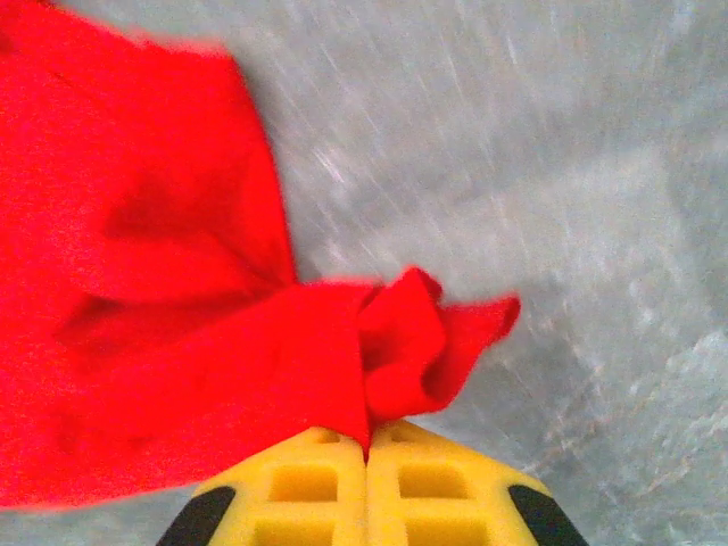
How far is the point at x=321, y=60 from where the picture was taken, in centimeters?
About 21.5cm from the camera.

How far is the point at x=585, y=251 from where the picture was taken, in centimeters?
About 17.0cm from the camera.

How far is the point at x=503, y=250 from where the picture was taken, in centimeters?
About 18.0cm from the camera.

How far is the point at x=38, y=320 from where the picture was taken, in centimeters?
About 22.9cm from the camera.

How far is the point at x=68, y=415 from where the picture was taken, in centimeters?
About 21.6cm from the camera.

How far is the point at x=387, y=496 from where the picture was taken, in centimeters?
About 6.1cm from the camera.

